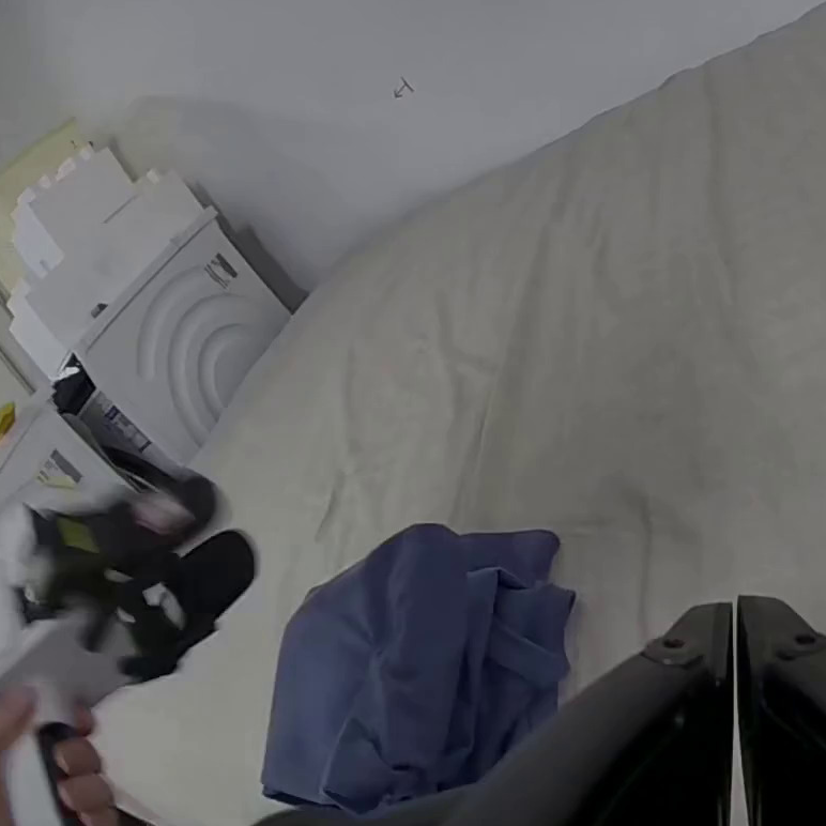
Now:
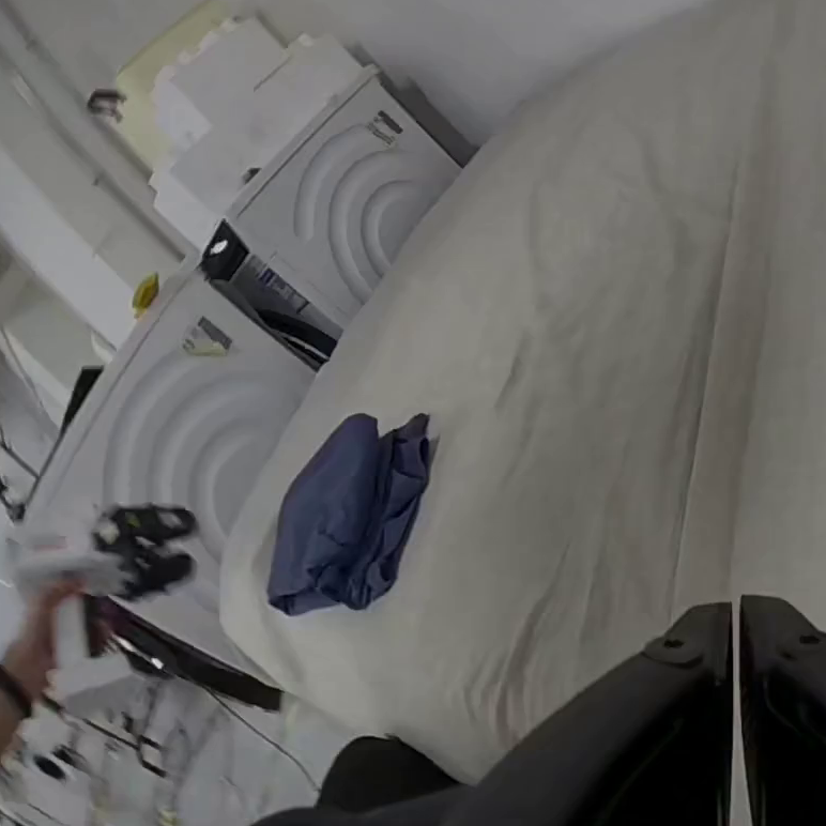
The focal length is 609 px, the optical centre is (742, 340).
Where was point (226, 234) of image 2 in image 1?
[75, 368]
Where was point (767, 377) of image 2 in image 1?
[512, 503]
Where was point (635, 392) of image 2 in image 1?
[420, 520]
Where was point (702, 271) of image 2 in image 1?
[473, 421]
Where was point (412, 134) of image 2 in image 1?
[246, 279]
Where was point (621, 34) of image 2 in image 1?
[438, 190]
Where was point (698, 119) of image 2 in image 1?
[485, 285]
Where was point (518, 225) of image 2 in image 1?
[336, 377]
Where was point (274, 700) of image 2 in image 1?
out of view
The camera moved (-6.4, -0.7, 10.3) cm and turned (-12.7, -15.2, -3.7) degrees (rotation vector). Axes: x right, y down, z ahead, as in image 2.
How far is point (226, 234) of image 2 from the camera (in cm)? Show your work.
In image 1: (75, 368)
Lens distortion: too large to triangulate
Estimated depth ≈ 88.8 cm
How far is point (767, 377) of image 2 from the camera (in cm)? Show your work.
In image 1: (512, 503)
Lens distortion: too large to triangulate
Estimated depth ≈ 32.3 cm
